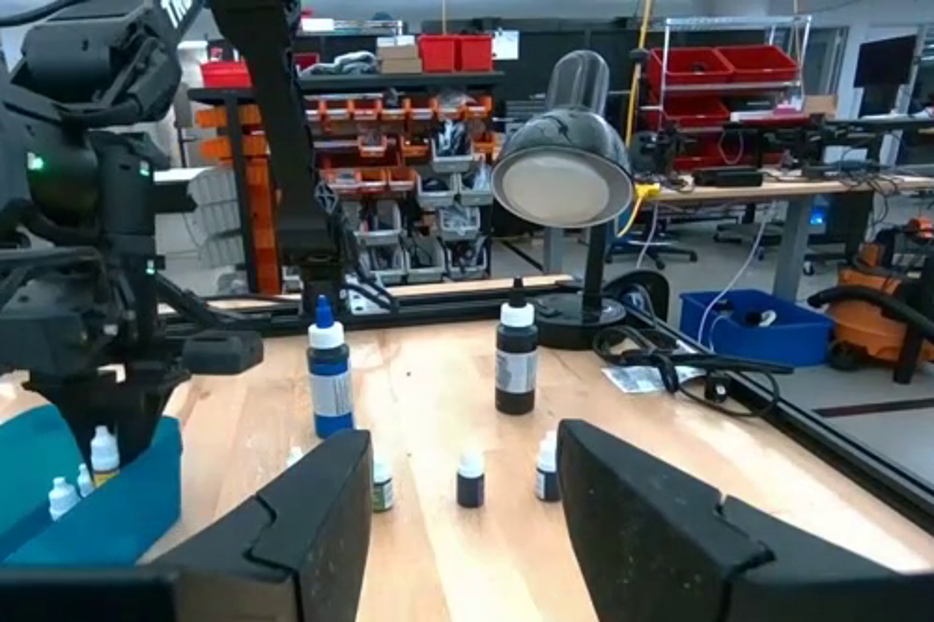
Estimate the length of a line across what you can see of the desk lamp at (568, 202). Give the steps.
Actual span ~ 10.8 cm
Edges: (517, 214), (632, 188)
Span in the image = sqrt((632 - 517)**2 + (214 - 188)**2) = 118 px
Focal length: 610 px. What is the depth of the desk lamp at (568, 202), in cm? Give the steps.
Distance = focal length * actual span / span in the image = 610 * 10.8 / 118 = 55.8 cm
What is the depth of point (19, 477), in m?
0.401
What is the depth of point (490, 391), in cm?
58.8
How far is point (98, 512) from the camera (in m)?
0.339
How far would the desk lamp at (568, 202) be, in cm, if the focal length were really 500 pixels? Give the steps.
Distance = focal length * actual span / span in the image = 500 * 10.8 / 118 = 45.8 cm
